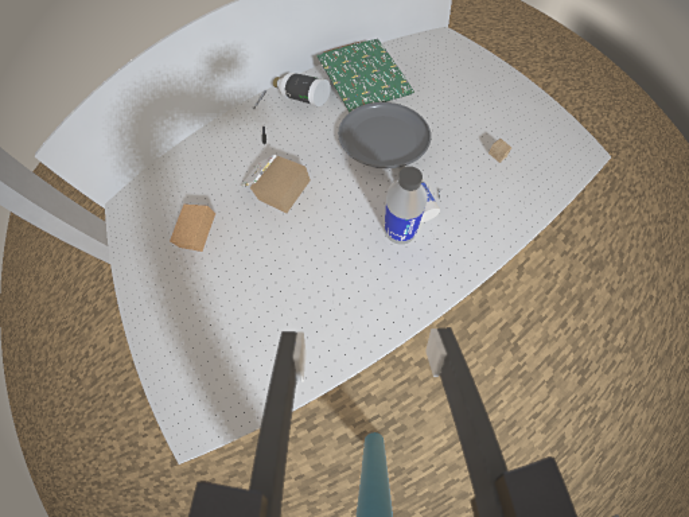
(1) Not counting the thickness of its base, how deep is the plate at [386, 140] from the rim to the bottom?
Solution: ~1.9 cm
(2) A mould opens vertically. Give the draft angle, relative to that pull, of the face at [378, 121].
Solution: ~89°
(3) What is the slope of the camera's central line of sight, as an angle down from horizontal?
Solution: ~70°
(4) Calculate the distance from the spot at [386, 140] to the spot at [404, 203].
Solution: ~25.8 cm
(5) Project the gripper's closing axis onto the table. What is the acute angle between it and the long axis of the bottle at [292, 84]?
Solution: ~32°
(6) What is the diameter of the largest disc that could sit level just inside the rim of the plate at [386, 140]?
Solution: ~18.7 cm
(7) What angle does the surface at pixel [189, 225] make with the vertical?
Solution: ~90°
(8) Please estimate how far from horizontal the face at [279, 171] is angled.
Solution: ~0°
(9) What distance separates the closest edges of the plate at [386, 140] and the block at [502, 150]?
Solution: ~13.0 cm
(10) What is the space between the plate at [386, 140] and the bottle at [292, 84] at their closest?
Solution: ~8.6 cm
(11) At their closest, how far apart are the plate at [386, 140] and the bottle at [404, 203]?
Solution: ~9.1 cm
